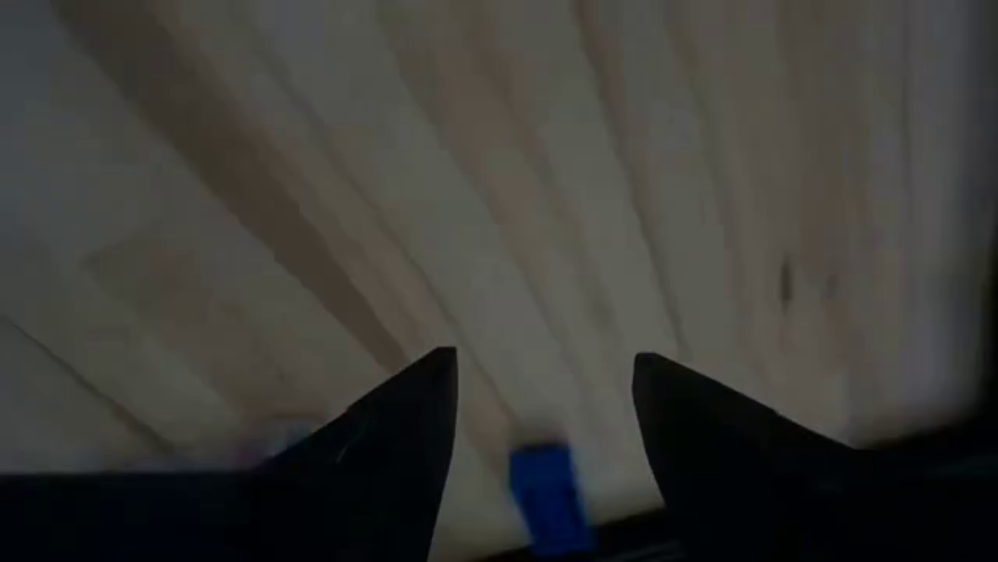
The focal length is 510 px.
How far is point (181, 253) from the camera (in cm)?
19.4
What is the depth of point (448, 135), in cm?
17.3
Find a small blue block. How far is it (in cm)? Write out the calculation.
Pixel: (541, 475)
Edge pixels: (520, 509), (577, 493)
Apparent size = sqrt((577 - 520)**2 + (509 - 493)**2) = 59 px
Real size ~ 3.1 cm
Depth = focal length * real size / apparent size = 510 * 3.1 / 59 = 26.8 cm
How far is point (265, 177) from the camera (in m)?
0.179
